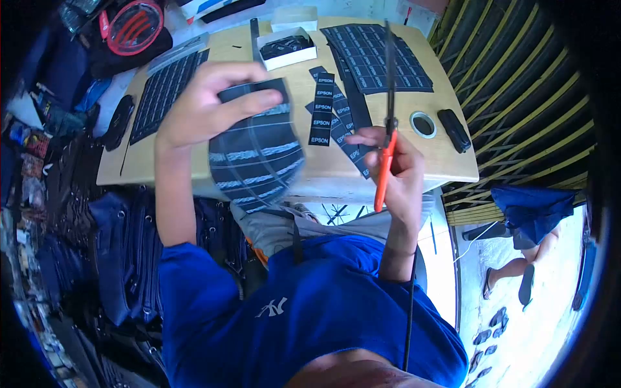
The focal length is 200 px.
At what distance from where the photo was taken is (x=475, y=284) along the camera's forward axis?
33.59 inches

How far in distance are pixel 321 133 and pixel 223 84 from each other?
257 millimetres

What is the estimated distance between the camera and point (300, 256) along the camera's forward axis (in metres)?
0.486

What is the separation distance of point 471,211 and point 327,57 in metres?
0.957

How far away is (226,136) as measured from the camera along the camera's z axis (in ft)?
0.583

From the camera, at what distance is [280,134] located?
16.6 centimetres

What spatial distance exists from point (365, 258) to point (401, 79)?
464 millimetres

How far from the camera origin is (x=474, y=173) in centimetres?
32.1

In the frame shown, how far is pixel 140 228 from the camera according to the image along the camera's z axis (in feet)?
1.579

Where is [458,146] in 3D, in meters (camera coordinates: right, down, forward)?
(0.349, -0.108, 0.321)

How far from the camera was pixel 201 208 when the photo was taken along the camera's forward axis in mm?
803

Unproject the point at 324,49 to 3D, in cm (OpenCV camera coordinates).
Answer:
(6.8, -38.5, 41.7)

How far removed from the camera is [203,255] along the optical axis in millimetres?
301

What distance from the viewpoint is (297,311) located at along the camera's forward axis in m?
0.219

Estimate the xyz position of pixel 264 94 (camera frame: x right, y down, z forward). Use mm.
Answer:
(-27, -79, 138)
